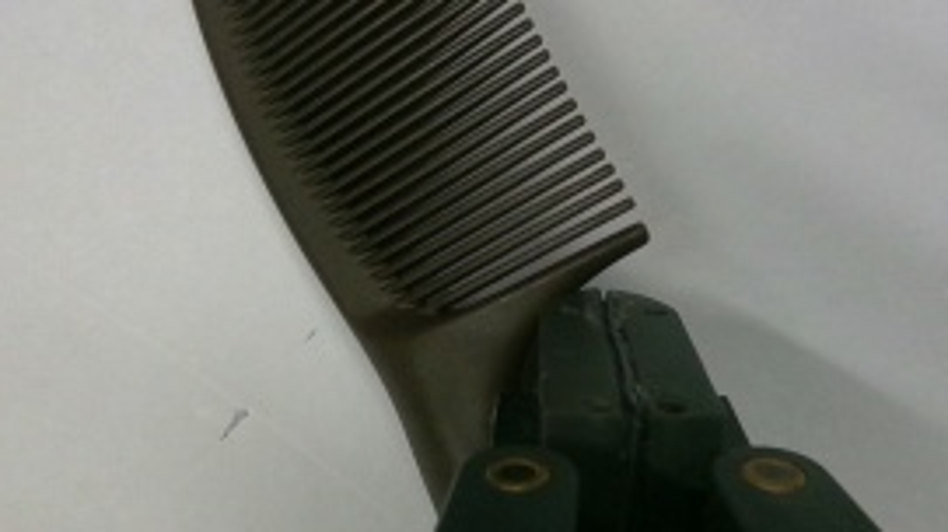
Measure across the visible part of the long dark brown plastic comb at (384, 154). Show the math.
True span ≈ 3.8 cm
Opposite edges: (284, 208), (549, 67)
Span in pixels = √((549 − 284)² + (208 − 67)²) = 300 px
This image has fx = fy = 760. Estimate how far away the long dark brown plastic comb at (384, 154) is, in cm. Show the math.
Depth = focal length × true span ÷ span in pixels = 760 × 3.8 ÷ 300 = 9.6 cm
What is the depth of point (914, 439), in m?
0.113
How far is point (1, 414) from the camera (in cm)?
12.8
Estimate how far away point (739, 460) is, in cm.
7.3
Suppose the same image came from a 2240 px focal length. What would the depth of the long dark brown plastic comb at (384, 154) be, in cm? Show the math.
Depth = focal length × true span ÷ span in pixels = 2240 × 3.8 ÷ 300 = 28.4 cm
